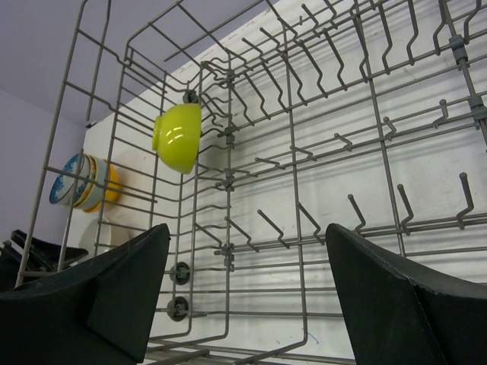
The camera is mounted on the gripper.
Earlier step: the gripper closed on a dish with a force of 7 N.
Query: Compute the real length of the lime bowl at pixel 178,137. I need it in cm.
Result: roughly 9.8 centimetres
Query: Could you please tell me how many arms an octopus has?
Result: Eight arms
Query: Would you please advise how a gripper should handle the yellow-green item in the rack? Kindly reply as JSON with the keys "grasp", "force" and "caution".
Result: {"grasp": "pinch the exposed rim", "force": "gentle", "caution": "lift it clear of the wires and tines before moving sideways"}
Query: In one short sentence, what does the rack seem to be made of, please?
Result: It seems to be made of grey coated wire.
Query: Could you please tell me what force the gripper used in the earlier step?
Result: 7 N
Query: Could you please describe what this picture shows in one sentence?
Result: A grey wire rack that looks like a dishwasher rack holds a single yellow-green bowl-like item, with a stack of colourful dishes outside it on the left and dark gripper fingers at the bottom of the view.
